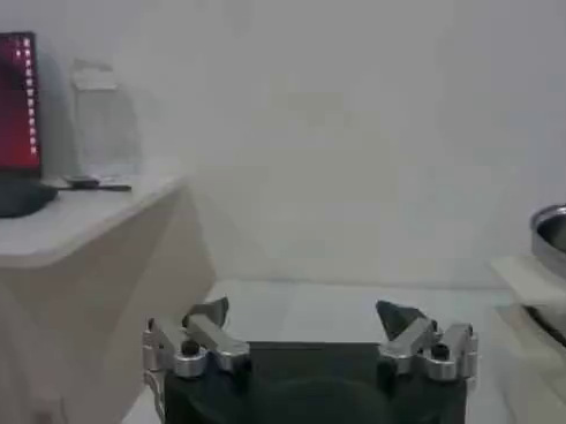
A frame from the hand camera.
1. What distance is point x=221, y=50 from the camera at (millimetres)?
approx. 634 millimetres
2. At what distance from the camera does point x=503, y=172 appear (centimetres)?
approx. 61.7 centimetres
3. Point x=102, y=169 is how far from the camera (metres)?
approx. 0.709 metres
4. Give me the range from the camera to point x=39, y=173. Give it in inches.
approx. 26.9 inches
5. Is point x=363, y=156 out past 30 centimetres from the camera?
yes
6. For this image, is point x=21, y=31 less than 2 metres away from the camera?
yes
